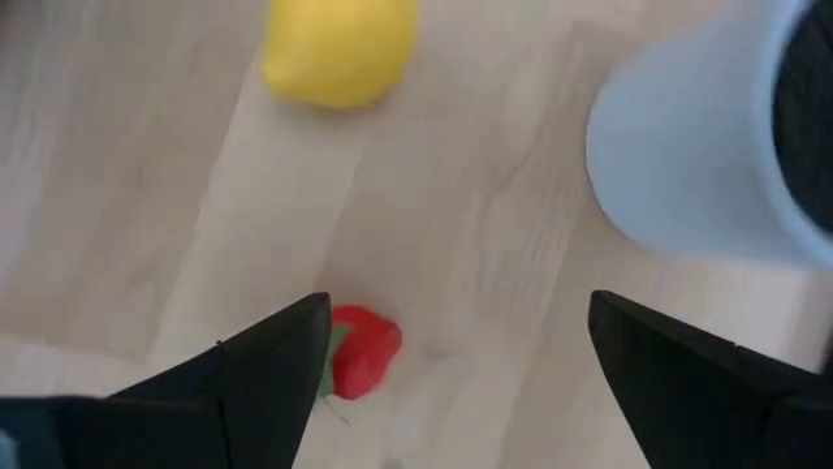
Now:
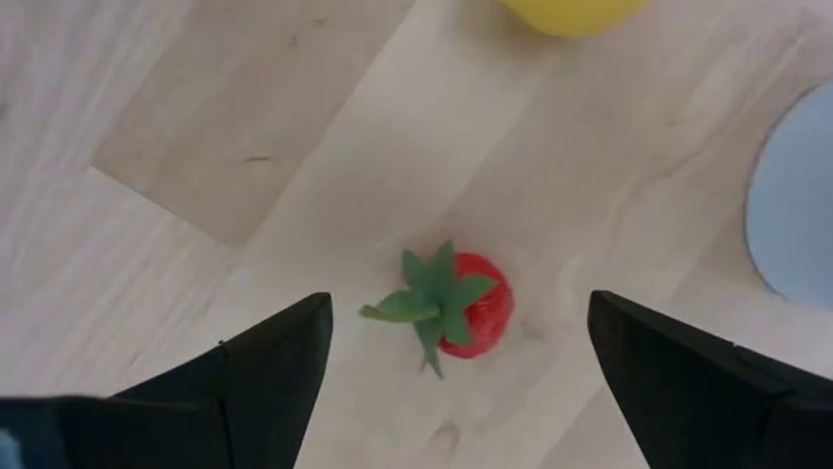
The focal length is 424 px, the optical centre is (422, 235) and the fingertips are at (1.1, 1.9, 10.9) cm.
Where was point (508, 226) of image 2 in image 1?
[377, 269]
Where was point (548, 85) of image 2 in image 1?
[374, 139]
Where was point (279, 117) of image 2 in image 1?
[147, 236]
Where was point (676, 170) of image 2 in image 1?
[515, 172]
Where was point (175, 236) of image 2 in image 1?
[84, 370]
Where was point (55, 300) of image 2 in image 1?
out of view
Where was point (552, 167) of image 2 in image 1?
[401, 206]
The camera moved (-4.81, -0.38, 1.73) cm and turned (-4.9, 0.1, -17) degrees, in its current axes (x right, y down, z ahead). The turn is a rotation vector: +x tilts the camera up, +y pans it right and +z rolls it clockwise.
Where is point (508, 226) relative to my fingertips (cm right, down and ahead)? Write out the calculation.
Match in image 1: (377, 269)
Lens distortion: small
With the camera's turn undone = (377, 269) rotated by (4.9, -0.1, 17) degrees = (374, 218)
Shift in x = 374 − 508 = -134 px
Pixels from centre = 374 − 422 = -48 px
Depth = (focal length × move right − pixels from centre × move ahead) / shift = (424 × (-4.81) − (-48) × 1.73) / (-134) = (-2039.44 − (-83.04)) / (-134) = -1956.4 / (-134) = 14.6 cm
Right of the camera = (x − centre x) × depth / focal length = (508 − 422) × 14.6 / 424 = 3.0 cm
Down from the camera = (y − centre y) × depth / focal length = (226 − 235) × 14.6 / 424 = -0.3 cm
Offset = (right, down, depth) − fingertips = (3.0, -0.3, 14.6) − (1.1, 1.9, 10.9) = (1.9, -2.2, 3.7) cm
Would the fingertips close on that exact spot? no
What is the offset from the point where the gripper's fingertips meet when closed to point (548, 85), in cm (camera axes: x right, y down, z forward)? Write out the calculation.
Match in image 1: (374, 139)
Lens distortion: small
With the camera's turn undone = (374, 139) rotated by (4.9, -0.1, 17) degrees = (408, 90)
Shift in x = 408 − 548 = -140 px
Pixels from centre = 408 − 422 = -14 px
Depth = (focal length × move right − pixels from centre × move ahead) / shift = (424 × (-4.81) − (-14) × 1.73) / (-140) = (-2039.44 − (-24.22)) / (-140) = -2015.22 / (-140) = 14.4 cm
Right of the camera = (x − centre x) × depth / focal length = (548 − 422) × 14.4 / 424 = 4.3 cm
Down from the camera = (y − centre y) × depth / focal length = (85 − 235) × 14.4 / 424 = -5.1 cm
Offset = (right, down, depth) − fingertips = (4.3, -5.1, 14.4) − (1.1, 1.9, 10.9) = (3.2, -7.0, 3.5) cm
Would the fingertips close on that exact spot? no
